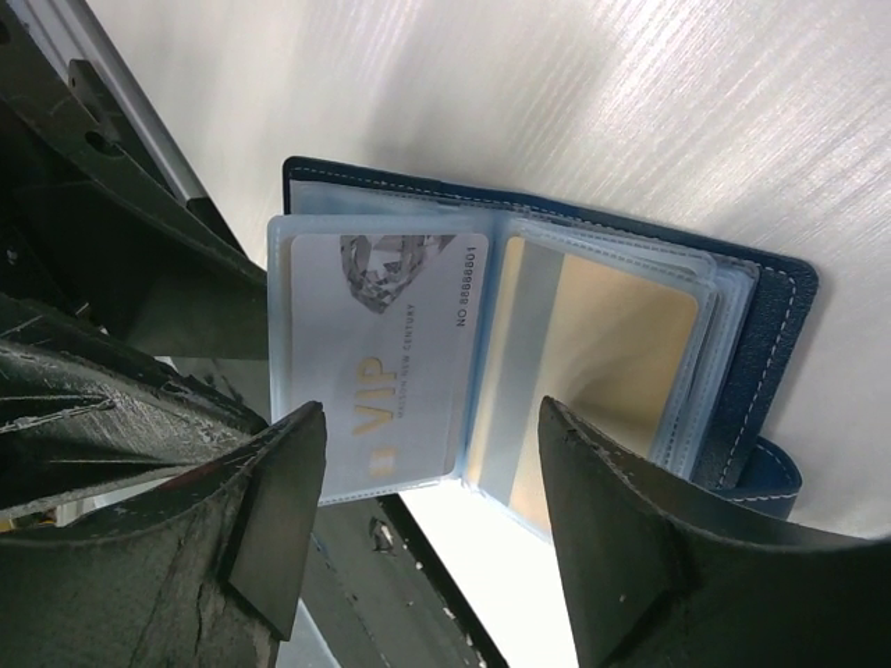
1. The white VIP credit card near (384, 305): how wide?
~5.5 cm.
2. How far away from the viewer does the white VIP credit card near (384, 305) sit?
~15.2 cm.
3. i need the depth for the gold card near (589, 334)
~14.4 cm.
